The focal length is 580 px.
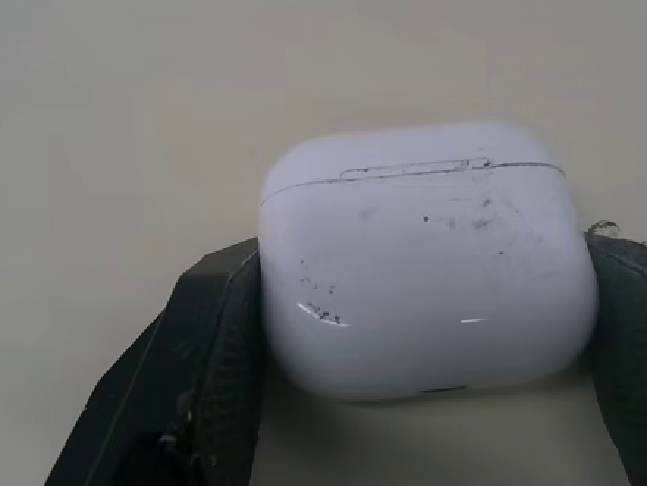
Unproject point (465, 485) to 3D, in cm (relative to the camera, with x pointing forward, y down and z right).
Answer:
(8.4, 3.5, 2.1)

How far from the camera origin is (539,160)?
0.086 m

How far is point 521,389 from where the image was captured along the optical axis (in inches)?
3.46

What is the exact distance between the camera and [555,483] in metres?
0.083

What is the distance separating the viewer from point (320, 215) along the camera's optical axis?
0.273 ft

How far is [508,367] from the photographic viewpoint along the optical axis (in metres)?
0.079

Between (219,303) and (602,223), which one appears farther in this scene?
(602,223)

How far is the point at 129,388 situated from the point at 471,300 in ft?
0.142

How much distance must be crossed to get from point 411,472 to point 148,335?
43mm

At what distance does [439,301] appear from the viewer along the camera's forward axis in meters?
0.078

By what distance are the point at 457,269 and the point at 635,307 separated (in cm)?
2.3

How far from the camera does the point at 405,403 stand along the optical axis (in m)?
0.088

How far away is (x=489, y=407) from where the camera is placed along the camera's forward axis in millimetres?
88

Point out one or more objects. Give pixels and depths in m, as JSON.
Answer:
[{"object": "earbud case", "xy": [427, 260], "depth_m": 0.079}]

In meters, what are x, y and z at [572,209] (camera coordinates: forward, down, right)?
(0.084, -0.005, 0.038)
